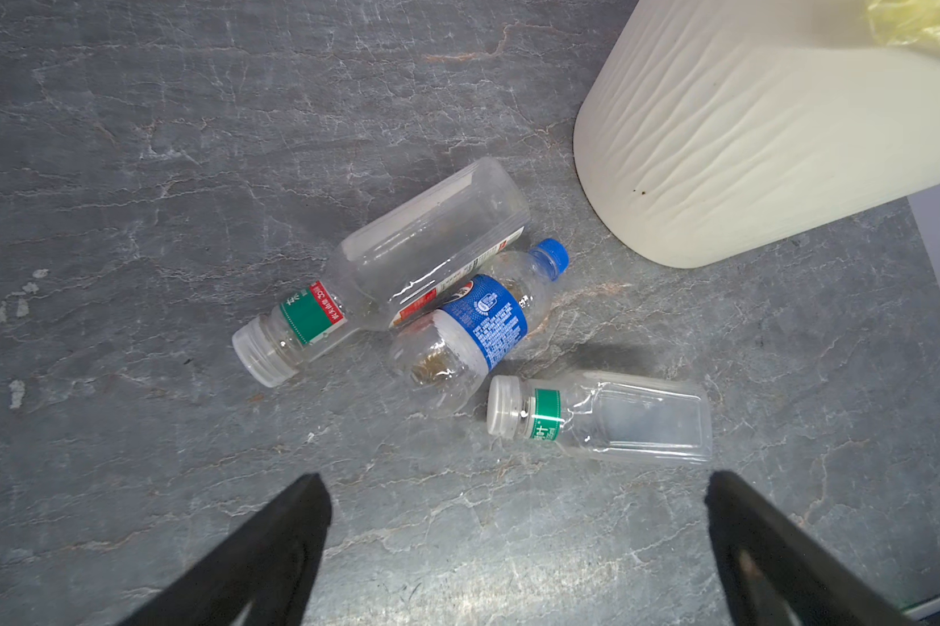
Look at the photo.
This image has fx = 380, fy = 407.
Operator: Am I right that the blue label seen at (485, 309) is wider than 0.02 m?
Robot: yes
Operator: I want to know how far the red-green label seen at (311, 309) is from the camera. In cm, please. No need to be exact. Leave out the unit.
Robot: 24
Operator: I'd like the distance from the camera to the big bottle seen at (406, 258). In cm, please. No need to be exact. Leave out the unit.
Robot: 25
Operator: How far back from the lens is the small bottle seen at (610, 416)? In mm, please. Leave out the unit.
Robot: 275
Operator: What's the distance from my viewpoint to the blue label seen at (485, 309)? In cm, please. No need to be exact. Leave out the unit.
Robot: 26
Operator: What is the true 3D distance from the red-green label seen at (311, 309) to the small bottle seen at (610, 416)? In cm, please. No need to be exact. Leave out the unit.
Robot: 21
